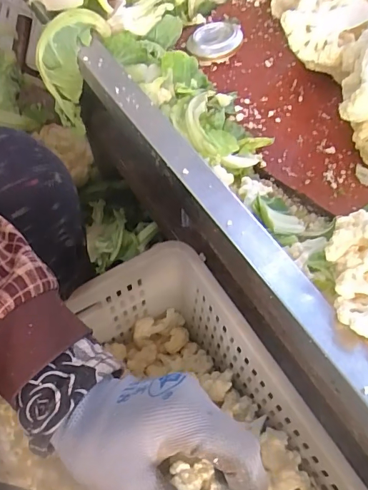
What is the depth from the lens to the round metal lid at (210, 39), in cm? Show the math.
Edge pixels: (186, 42), (242, 42)
Real size across the view ≈ 6.5 cm
Size in the image = 242 - 186 = 56 px
Focal length ≈ 430 px
Depth = focal length · real size / size in the image = 430 · 6.5 / 56 = 49.9 cm
